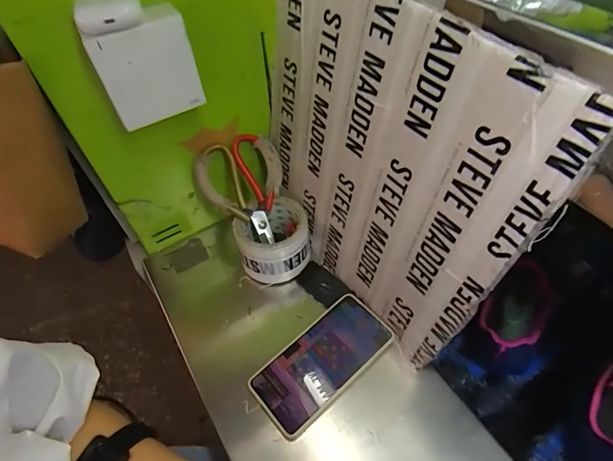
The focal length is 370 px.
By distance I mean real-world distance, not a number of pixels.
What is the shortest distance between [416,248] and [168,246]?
378 mm

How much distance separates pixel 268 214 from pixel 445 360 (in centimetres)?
30.1

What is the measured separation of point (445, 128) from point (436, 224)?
0.271 feet

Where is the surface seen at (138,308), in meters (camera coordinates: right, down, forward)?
(-0.603, 0.281, 1.320)

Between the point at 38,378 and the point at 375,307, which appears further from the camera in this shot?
the point at 375,307

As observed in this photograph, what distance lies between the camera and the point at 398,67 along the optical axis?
0.302 m

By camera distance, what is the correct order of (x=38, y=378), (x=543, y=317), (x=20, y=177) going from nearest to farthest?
1. (x=38, y=378)
2. (x=20, y=177)
3. (x=543, y=317)

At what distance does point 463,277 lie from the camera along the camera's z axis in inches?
12.58

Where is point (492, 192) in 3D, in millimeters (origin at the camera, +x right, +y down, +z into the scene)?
(132, -26, 270)

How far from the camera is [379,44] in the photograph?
0.312 metres

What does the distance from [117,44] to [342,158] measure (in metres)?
0.233

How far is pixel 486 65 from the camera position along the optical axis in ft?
0.792

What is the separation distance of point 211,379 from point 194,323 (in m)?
0.122

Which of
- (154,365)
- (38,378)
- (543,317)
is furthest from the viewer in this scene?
(154,365)

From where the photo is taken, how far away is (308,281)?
1.658ft

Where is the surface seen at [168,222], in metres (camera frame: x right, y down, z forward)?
(-0.199, -0.012, 0.532)

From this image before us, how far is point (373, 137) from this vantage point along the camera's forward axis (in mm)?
353

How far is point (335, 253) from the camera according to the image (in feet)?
1.617

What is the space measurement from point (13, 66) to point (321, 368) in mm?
407

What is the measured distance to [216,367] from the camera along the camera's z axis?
77.2 cm

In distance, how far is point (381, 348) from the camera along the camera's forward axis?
429mm

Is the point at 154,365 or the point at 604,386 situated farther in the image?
the point at 154,365

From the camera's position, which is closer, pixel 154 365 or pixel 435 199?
pixel 435 199
